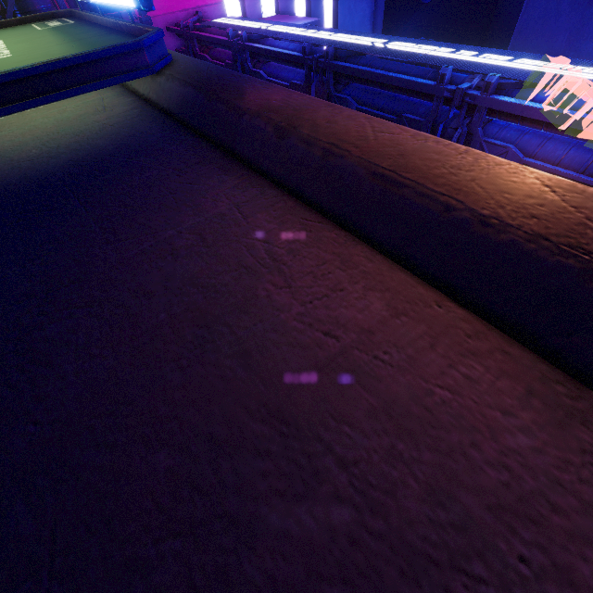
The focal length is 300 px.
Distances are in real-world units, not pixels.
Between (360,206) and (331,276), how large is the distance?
2.12 ft

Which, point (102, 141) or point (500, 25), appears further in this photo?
point (500, 25)

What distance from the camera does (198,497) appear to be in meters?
1.31

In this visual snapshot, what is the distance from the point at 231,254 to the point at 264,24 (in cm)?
1454

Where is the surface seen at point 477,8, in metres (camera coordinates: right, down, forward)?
(21.88, -34.75, 35.81)

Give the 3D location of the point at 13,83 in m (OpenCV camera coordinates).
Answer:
(-3.57, -2.68, 3.73)

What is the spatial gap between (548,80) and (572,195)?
241 inches

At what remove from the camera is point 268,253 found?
229 cm

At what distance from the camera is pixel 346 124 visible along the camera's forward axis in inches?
108

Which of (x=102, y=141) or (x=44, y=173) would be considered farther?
(x=102, y=141)

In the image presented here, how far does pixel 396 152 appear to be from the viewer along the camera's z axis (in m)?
2.33

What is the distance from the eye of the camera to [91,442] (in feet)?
4.94

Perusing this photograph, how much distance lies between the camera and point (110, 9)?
36.1 ft

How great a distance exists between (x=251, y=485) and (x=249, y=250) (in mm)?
1580

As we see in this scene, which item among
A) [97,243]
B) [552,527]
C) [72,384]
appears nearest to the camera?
[552,527]

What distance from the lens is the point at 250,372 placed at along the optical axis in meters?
1.67

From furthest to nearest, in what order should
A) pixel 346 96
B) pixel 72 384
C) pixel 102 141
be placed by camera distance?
1. pixel 346 96
2. pixel 102 141
3. pixel 72 384

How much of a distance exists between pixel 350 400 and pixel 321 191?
5.78 feet

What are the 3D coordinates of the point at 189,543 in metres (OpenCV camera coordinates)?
(-0.44, 1.01, 1.21)

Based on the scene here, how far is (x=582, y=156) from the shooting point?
6.20m

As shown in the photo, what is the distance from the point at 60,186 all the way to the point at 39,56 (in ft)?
11.3

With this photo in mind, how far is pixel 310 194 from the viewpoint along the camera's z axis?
8.58ft

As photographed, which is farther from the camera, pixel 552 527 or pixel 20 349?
pixel 20 349
